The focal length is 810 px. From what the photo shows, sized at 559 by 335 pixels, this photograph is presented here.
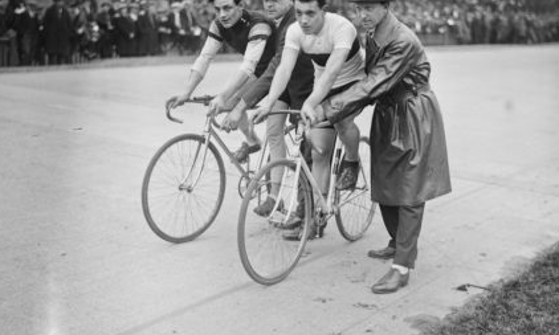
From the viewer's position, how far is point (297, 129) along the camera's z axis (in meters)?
5.56

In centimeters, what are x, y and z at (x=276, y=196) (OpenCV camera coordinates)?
(-2, 17, 484)

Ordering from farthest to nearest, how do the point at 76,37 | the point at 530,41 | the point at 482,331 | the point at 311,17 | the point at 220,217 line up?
1. the point at 76,37
2. the point at 530,41
3. the point at 220,217
4. the point at 311,17
5. the point at 482,331

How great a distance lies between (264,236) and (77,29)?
942 centimetres

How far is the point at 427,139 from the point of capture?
4.66 meters

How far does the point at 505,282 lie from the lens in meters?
4.87

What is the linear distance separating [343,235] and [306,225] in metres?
0.80

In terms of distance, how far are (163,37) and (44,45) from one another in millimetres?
3158

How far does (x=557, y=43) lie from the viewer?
11461 millimetres

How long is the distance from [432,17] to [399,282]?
7.56 meters

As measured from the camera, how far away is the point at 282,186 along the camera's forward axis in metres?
4.71

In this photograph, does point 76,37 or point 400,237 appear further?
point 76,37

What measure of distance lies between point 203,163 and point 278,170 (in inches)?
26.9

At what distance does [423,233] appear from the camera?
19.4 ft

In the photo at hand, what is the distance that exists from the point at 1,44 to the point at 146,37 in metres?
3.53

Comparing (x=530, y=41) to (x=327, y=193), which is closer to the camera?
(x=327, y=193)

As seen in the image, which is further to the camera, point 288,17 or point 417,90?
point 288,17

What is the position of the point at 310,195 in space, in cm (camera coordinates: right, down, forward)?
(19, 17, 492)

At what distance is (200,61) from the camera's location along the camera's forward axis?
5.38m

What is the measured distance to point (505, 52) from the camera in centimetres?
1488

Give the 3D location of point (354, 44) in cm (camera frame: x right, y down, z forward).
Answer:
(49, -81, 530)

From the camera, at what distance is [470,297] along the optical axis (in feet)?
15.2

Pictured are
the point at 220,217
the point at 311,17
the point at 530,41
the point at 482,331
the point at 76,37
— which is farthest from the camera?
the point at 76,37
